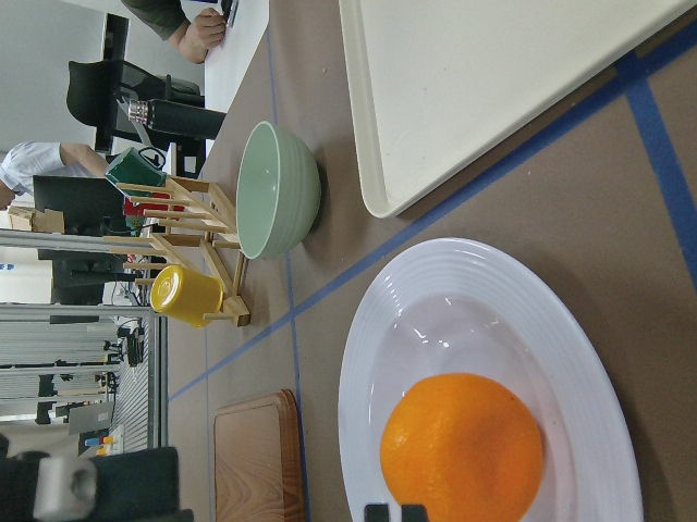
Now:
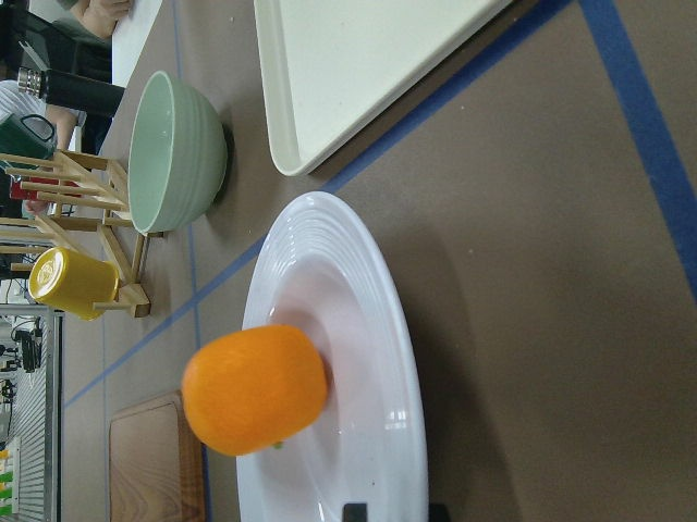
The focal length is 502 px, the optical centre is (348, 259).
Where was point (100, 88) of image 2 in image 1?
[200, 114]
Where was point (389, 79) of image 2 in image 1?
[466, 143]
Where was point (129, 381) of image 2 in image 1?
[230, 381]
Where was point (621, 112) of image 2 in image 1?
[659, 192]
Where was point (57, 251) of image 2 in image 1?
[174, 269]
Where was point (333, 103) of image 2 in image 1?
[417, 157]
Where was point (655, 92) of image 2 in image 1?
[686, 179]
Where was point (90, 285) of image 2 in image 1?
[201, 298]
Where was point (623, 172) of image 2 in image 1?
[661, 241]
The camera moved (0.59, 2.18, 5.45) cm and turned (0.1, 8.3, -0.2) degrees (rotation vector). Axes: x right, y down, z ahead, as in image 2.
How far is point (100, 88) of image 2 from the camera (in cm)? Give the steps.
In image 1: (200, 114)
Lens distortion: small
Corrected for the turn = (200, 114) rotated by (-0.1, -8.3, 0.2) degrees = (117, 106)
Disparity in y = 106 - 88 = 18 px
Pixels from centre = 106 - 259 = -153 px
Depth = (focal length * move down - pixels from centre * move ahead) / disparity = (502 * 2.18 - (-153) * 5.45) / 18 = (1094.36 - (-833.85)) / 18 = 1928.21 / 18 = 107.1 cm
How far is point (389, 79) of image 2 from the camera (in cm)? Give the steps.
In image 1: (466, 143)
Lens distortion: small
Corrected for the turn = (466, 143) rotated by (-0.1, -8.3, 0.2) degrees = (392, 147)
Disparity in y = 147 - 79 = 68 px
Pixels from centre = 147 - 259 = -112 px
Depth = (focal length * move down - pixels from centre * move ahead) / disparity = (502 * 2.18 - (-112) * 5.45) / 68 = (1094.36 - (-610.4)) / 68 = 1704.76 / 68 = 25.1 cm
